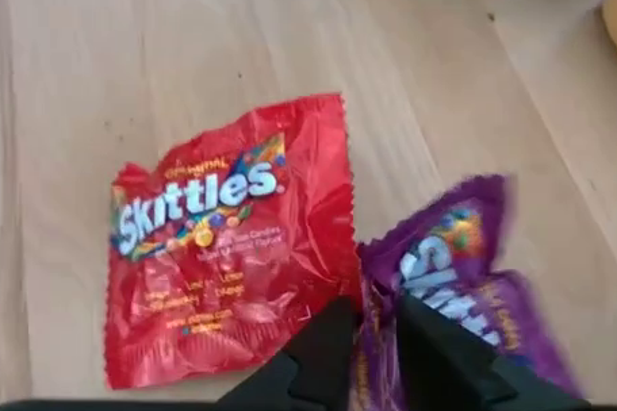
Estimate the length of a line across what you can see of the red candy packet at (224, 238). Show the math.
Real size ≈ 6.4 cm
Opposite edges: (212, 130), (239, 368)
Size in the image = √((239 - 212)² + (368 - 130)²) = 240 px
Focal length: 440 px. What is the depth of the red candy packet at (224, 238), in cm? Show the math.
Distance from the camera = focal length · real size / size in the image = 440 · 6.4 / 240 = 11.7 cm
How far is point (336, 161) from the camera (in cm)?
10.8
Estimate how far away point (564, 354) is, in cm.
13.8
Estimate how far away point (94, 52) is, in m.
0.168
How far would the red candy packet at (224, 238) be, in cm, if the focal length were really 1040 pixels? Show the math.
Distance from the camera = focal length · real size / size in the image = 1040 · 6.4 / 240 = 27.7 cm
